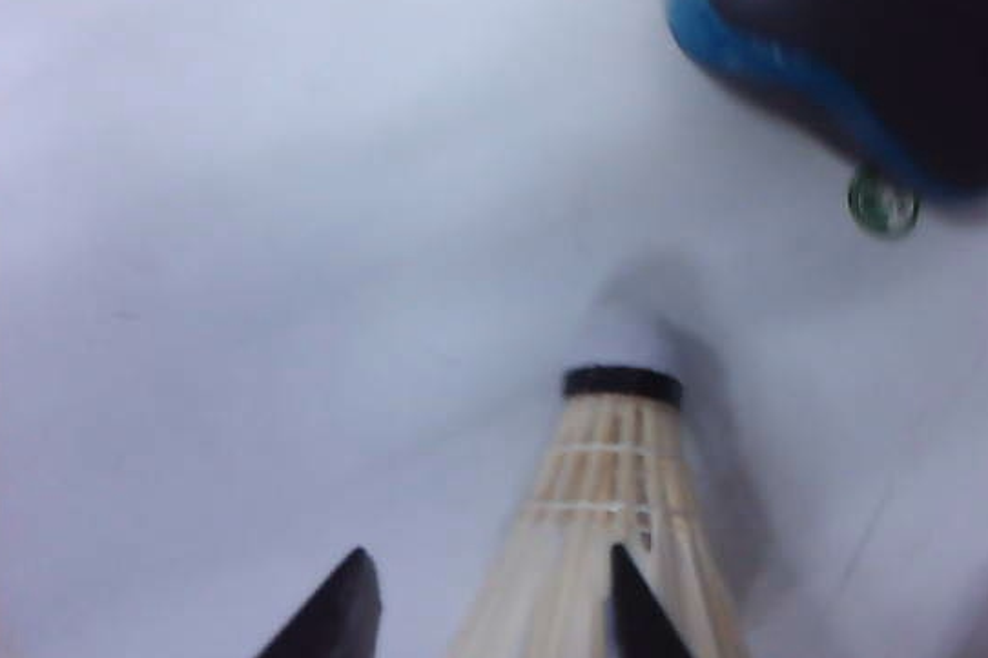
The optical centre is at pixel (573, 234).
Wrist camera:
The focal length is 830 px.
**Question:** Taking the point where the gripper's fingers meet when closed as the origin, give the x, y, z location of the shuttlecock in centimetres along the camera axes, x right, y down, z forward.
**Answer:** (1.7, 1.1, 6.4)

